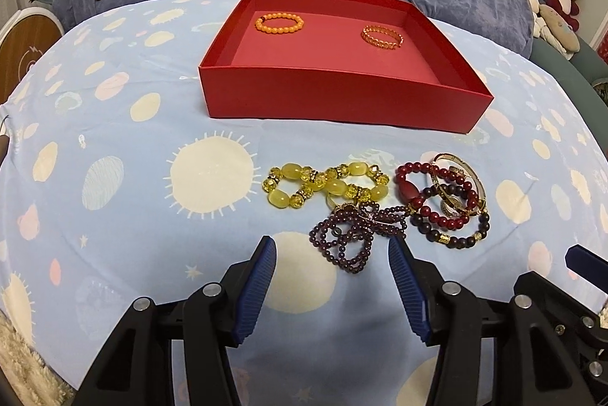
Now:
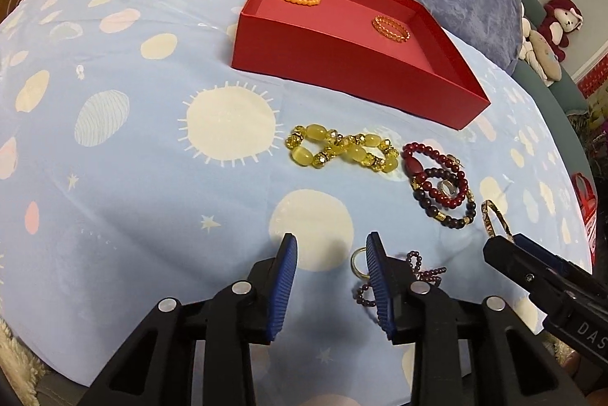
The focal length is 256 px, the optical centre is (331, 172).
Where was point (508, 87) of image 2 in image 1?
[525, 71]
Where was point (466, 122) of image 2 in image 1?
[471, 123]
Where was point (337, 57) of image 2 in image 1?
[304, 88]
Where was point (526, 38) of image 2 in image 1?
[537, 14]
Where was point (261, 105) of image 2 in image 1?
[238, 151]
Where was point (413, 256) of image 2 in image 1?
hidden
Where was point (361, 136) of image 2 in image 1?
[342, 167]
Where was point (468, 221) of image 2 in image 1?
[480, 237]
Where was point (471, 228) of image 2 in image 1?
[485, 245]
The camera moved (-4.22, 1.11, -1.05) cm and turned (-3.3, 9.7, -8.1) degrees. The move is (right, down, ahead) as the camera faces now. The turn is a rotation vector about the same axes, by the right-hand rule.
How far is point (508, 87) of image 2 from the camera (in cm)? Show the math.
Same point in image 1: (525, 71)
Lens distortion: too large to triangulate
Depth by eye ≈ 48.9 cm
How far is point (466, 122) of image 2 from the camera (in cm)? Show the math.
Same point in image 1: (471, 123)
Lens distortion: too large to triangulate
Depth by eye ≈ 24.3 cm
